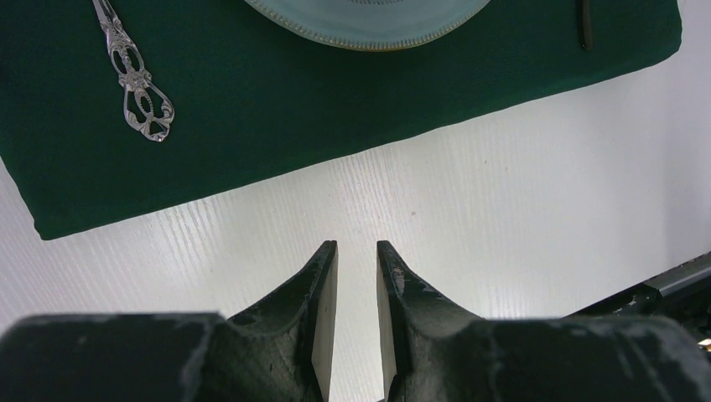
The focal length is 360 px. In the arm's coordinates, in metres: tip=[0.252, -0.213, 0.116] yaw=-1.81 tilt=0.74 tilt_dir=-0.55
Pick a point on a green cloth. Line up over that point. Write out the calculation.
Green cloth: pixel (289, 102)
Spot straight below the gripper: (317, 201)
Gap right in the picture ≈ -0.016 m
Gap up in the picture ≈ 0.065 m
Picture right, in the arm's axes = (cos(yaw), sin(yaw)) = (cos(-1.81), sin(-1.81)) = (-0.237, -0.972)
Picture up, in the arm's axes = (-sin(yaw), cos(yaw)) = (0.972, -0.237)
Move = gap right * picture right + gap up * picture up = -0.016 * (-0.237, -0.972) + 0.065 * (0.972, -0.237) = (0.067, 0.000) m
Goal = tip + move = (0.252, -0.213) + (0.067, 0.000) = (0.319, -0.213) m
Length of the move = sqrt(0.067^2 + 0.000^2) = 0.067 m
Lined up to begin with (within 0.02 m)? 0.067 >= 0.02, so no
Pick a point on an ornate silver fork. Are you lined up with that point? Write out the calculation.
Ornate silver fork: pixel (134, 75)
Spot straight below the gripper: (317, 201)
Gap right in the picture ≈ -0.099 m
Gap up in the picture ≈ 0.078 m
Picture right, in the arm's axes = (cos(yaw), sin(yaw)) = (cos(-1.81), sin(-1.81)) = (-0.237, -0.972)
Picture up, in the arm's axes = (-sin(yaw), cos(yaw)) = (0.972, -0.237)
Move = gap right * picture right + gap up * picture up = -0.099 * (-0.237, -0.972) + 0.078 * (0.972, -0.237) = (0.099, 0.078) m
Goal = tip + move = (0.252, -0.213) + (0.099, 0.078) = (0.351, -0.135) m
Length of the move = sqrt(0.099^2 + 0.078^2) = 0.126 m
Lined up (within 0.02 m)? 0.126 >= 0.02, so no
